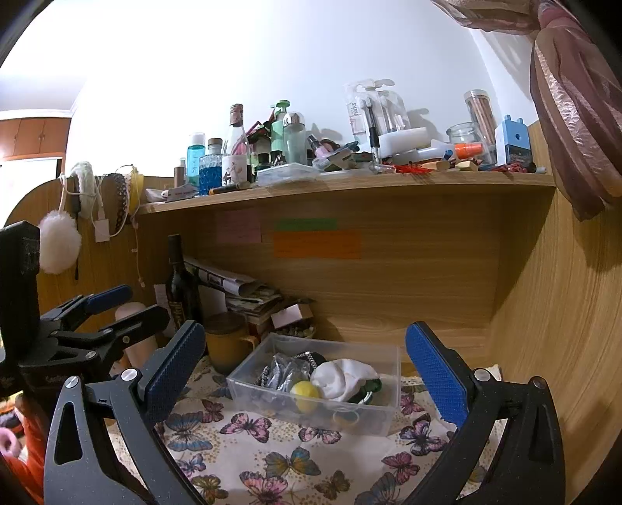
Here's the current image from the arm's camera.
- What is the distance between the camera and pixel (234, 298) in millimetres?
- 497mm from the camera.
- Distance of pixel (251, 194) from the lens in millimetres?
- Around 323mm.
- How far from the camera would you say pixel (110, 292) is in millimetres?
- Estimated at 183mm.
